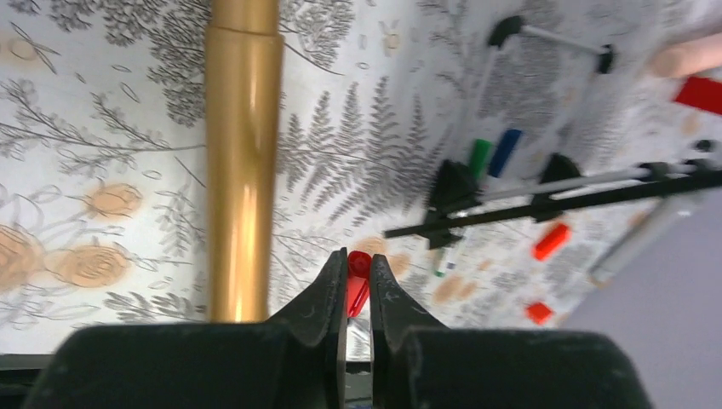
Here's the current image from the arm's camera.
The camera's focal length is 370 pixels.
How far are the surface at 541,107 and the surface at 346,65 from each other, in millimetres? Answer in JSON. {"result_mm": 194}
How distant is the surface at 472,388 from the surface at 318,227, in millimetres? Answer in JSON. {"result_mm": 220}
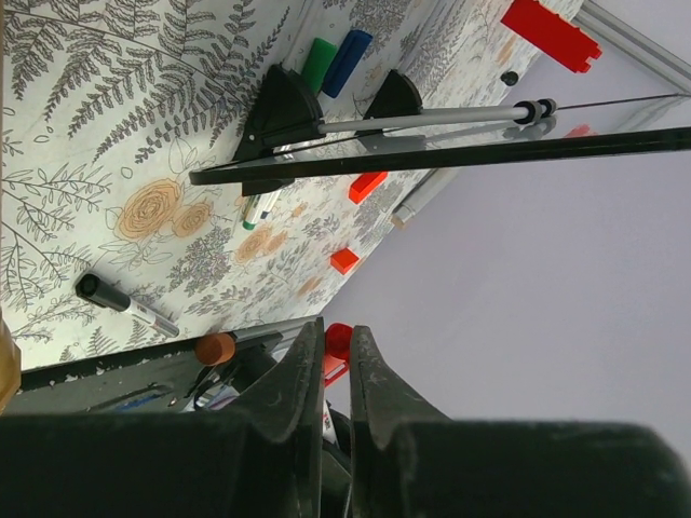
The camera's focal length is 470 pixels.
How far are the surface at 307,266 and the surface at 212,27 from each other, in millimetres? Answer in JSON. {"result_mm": 395}
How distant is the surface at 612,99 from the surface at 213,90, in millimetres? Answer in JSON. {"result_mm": 834}
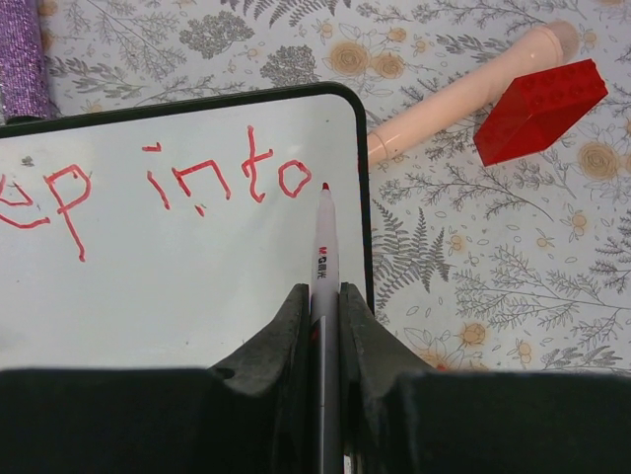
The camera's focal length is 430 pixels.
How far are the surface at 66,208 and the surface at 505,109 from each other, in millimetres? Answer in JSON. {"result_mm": 320}
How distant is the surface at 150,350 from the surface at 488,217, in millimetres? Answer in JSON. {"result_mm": 306}
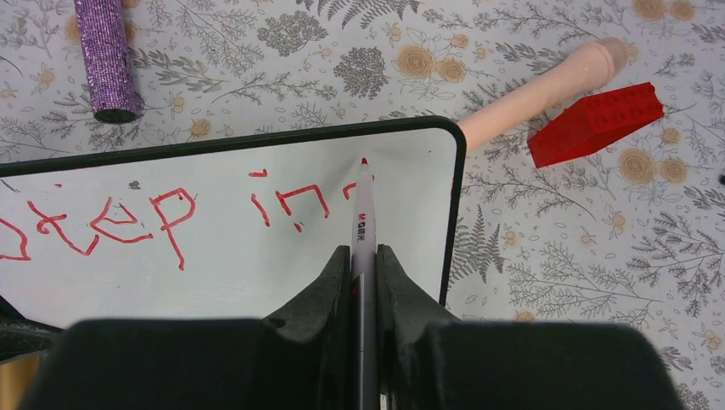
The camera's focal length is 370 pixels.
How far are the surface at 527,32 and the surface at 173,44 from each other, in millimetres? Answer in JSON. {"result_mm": 392}
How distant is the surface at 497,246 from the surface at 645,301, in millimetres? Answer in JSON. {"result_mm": 156}
